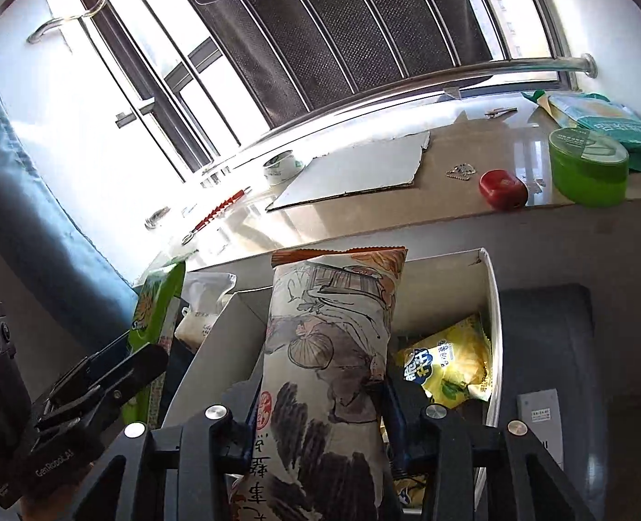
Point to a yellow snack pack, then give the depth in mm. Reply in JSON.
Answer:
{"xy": [450, 364], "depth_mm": 216}

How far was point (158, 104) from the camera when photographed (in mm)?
769

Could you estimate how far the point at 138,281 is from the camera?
24.96 inches

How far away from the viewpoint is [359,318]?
0.336 ft

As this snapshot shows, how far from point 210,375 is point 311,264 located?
9.64 inches

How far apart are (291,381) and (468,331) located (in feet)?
0.71

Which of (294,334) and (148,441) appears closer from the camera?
(148,441)

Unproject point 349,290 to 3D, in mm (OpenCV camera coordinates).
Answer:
(11, 12, 109)

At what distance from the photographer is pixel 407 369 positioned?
247 mm

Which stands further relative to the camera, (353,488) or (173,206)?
(173,206)

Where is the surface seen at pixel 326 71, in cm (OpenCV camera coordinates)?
(1.3, -46.2, 57.5)

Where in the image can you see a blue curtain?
(31,200)

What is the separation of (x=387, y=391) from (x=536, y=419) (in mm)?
210

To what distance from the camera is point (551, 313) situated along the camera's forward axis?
0.793 feet

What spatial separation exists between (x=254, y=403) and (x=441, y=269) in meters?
0.20

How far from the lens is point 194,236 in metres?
0.64

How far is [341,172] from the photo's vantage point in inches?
18.77

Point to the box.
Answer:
[494,314]

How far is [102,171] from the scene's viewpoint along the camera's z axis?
0.59 m

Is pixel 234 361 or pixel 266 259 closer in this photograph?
pixel 234 361
